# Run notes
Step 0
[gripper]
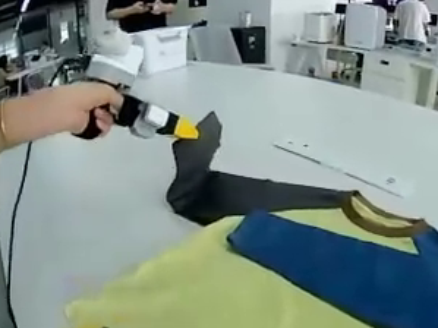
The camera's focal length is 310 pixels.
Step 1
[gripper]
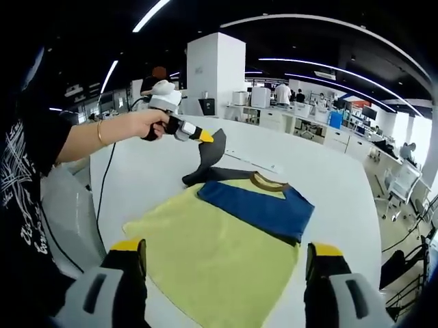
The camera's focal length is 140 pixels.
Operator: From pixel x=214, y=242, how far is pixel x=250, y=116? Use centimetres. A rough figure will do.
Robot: 352 cm
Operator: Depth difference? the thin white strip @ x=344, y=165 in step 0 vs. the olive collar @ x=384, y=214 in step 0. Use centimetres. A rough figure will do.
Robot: 14 cm
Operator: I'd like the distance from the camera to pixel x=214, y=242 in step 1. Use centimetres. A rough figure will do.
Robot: 28 cm
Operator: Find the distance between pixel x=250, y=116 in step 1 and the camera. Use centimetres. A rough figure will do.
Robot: 333 cm
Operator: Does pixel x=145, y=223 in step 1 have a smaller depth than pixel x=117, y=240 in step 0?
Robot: yep
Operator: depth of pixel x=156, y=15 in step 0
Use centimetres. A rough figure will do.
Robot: 190 cm
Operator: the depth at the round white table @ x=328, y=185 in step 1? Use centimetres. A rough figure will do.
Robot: 45 cm
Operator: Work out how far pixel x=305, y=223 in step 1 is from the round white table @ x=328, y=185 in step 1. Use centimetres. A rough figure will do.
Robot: 26 cm
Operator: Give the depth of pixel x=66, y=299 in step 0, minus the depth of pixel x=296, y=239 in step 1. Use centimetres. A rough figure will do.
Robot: 6 cm
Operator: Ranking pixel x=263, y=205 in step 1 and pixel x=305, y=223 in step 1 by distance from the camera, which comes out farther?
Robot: pixel x=263, y=205 in step 1
